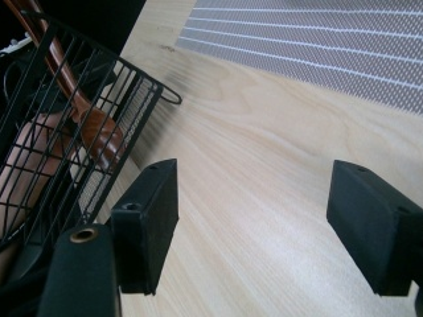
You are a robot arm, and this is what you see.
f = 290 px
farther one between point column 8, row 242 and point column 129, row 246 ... Point column 8, row 242
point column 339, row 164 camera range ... 0.094m
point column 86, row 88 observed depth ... 0.378m
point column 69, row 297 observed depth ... 0.050m
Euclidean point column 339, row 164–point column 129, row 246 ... 0.069m
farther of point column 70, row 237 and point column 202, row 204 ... Point column 202, row 204
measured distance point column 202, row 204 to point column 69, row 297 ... 0.182m
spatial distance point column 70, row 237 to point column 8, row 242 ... 0.455m
